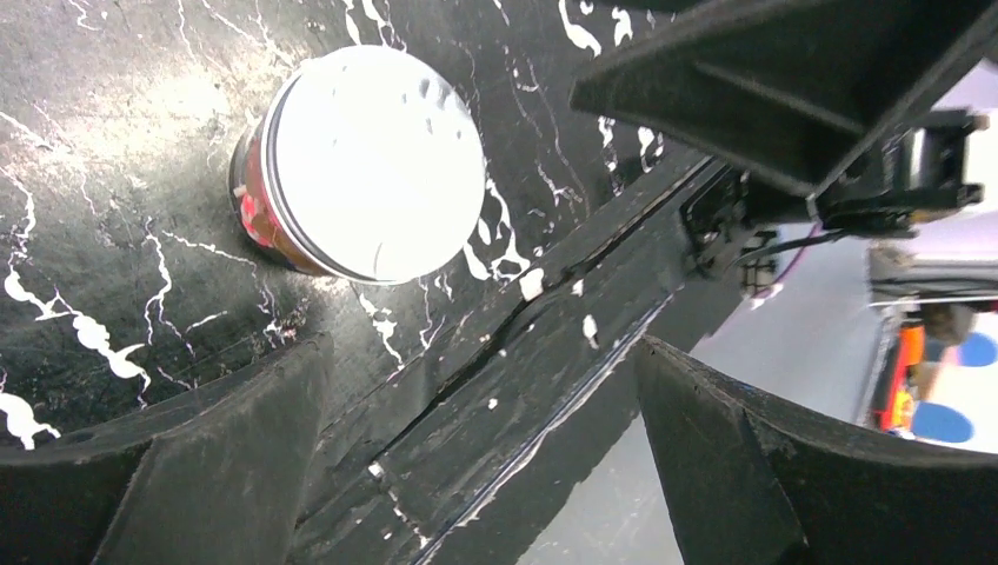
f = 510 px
Q: how far are the fingertips from the white lid at column 379, row 158? Give it in inches. Roughly is fine. Answer in a sentence. The white lid at column 379, row 158 is located 3 inches from the end effector's fingertips.
